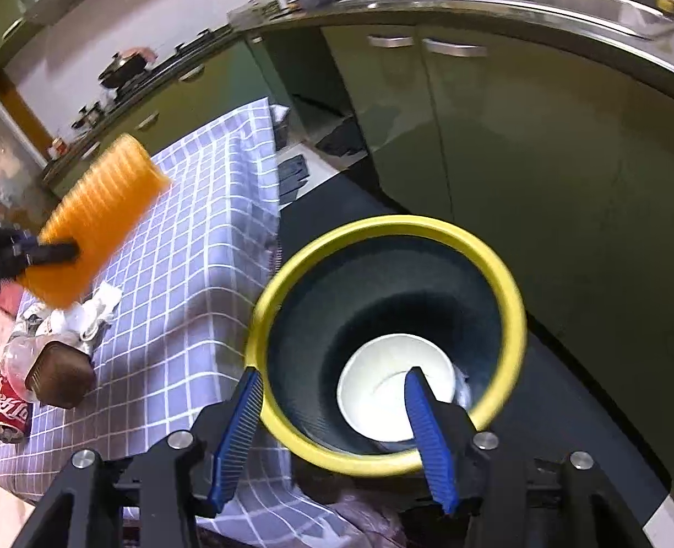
Looking at the checked tablecloth located at x=182, y=290 and the spot at pixel x=395, y=4, the camera sits closer to the checked tablecloth located at x=182, y=290.
Looking at the brown container located at x=61, y=378 and the sleeve located at x=99, y=218, the camera sits closer to the sleeve.
Looking at the bin located at x=391, y=224 and the spot at pixel x=276, y=430, the camera sits closer to the spot at pixel x=276, y=430.
Looking at the spot at pixel x=292, y=260 and the spot at pixel x=340, y=205, the camera sits closer to the spot at pixel x=292, y=260.
Looking at the spot at pixel x=400, y=183 and the spot at pixel x=77, y=376, the camera sits closer to the spot at pixel x=77, y=376.
From the lens, the spot at pixel x=280, y=369 is about 31 centimeters away.
The segment joining the sleeve located at x=99, y=218 and the checked tablecloth located at x=182, y=290 has a length of 14 centimeters.
